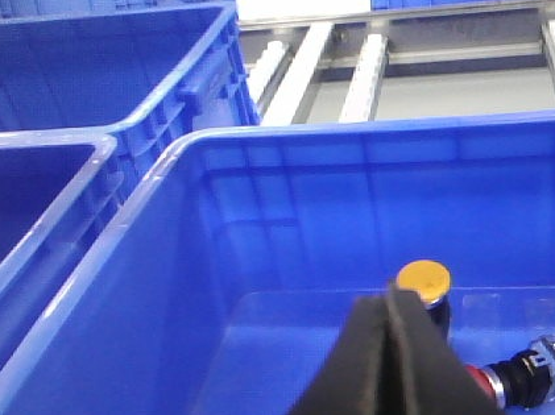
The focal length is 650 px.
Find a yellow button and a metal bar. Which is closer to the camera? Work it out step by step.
Yellow button: pixel (423, 277), depth: about 45.5 cm
Metal bar: pixel (282, 110), depth: about 85.0 cm
Compare the depths: 45.5 < 85.0
Closer to the camera: yellow button
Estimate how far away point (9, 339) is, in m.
0.37
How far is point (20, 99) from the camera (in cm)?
87.8
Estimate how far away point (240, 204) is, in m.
0.52
